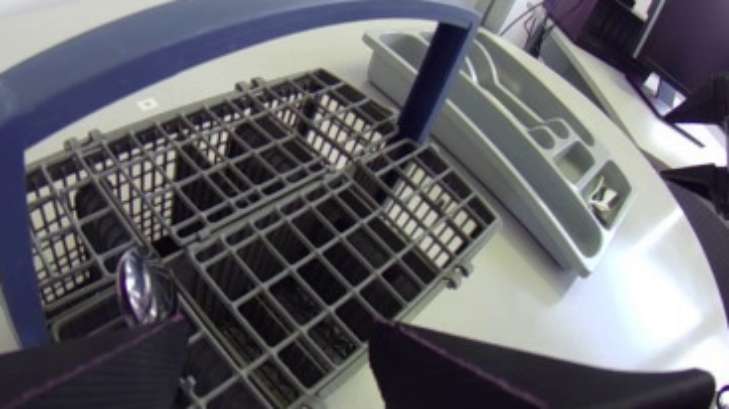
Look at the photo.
The surface at [441, 406] has a depth from the camera of three inches.
The surface at [541, 370] is at a depth of three inches.
Of the surface at [0, 104] and the surface at [370, 92], the more remote from the camera is the surface at [370, 92].
